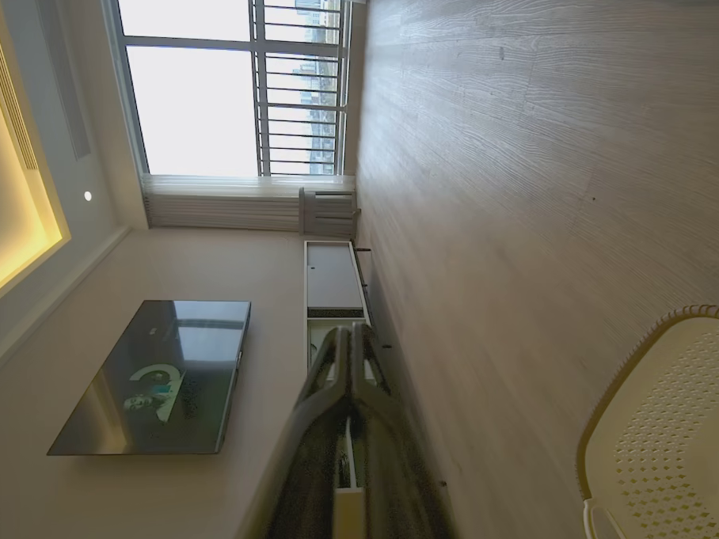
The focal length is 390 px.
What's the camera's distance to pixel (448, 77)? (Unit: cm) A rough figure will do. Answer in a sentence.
The distance between the lens and pixel (448, 77) is 139cm.

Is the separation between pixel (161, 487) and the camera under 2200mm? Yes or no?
Yes

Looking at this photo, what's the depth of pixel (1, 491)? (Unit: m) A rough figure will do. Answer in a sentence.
In this image, the depth of pixel (1, 491) is roughly 1.56m.

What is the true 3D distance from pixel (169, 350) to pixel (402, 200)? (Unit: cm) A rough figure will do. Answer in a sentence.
The 3D distance between pixel (169, 350) and pixel (402, 200) comes to 158cm.

